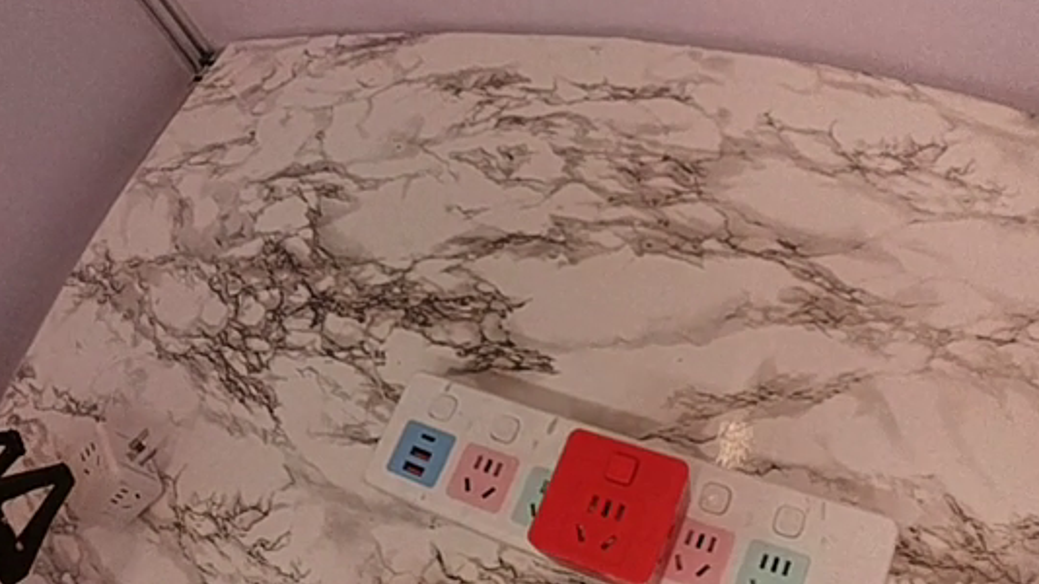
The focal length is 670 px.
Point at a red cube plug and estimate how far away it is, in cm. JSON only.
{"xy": [611, 512], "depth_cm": 28.7}
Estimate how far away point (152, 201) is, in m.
0.650
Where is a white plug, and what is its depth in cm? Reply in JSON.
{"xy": [119, 483], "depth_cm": 43.2}
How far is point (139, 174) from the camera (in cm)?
68.7
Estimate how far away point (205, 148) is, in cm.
66.3
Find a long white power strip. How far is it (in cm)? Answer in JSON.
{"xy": [763, 549], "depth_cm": 31.0}
